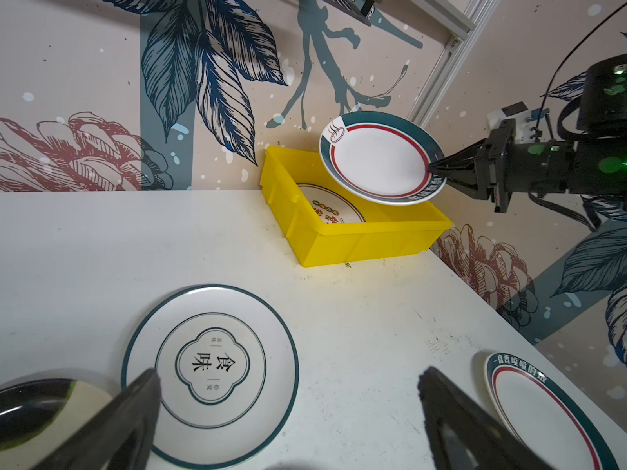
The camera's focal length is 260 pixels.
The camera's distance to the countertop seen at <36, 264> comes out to 280 mm.
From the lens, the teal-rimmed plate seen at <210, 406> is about 257 mm away.
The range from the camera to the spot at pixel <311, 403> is 306 mm.
